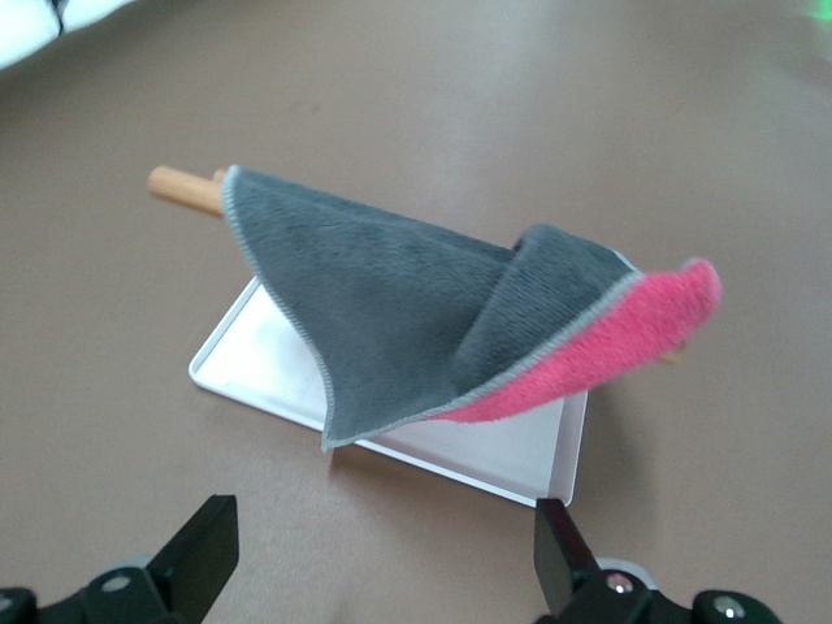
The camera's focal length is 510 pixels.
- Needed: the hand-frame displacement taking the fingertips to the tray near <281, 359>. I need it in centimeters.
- Left by 7.9 cm / up by 2.1 cm / forward by 16.2 cm
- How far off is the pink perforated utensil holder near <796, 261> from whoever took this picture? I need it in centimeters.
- The camera can't see the pink perforated utensil holder from here.
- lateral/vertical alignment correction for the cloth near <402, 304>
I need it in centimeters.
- Right by 0.3 cm / up by 6.3 cm
